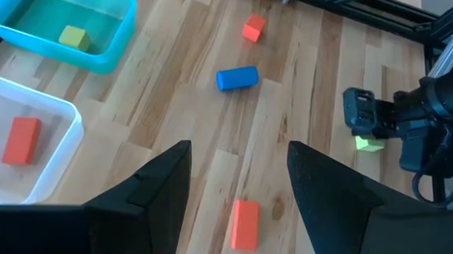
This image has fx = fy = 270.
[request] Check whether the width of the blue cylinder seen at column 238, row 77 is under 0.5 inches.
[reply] no
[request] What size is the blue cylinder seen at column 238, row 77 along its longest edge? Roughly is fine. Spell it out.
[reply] three inches
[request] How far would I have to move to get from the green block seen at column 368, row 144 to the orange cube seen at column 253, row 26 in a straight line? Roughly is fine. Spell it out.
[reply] ten inches
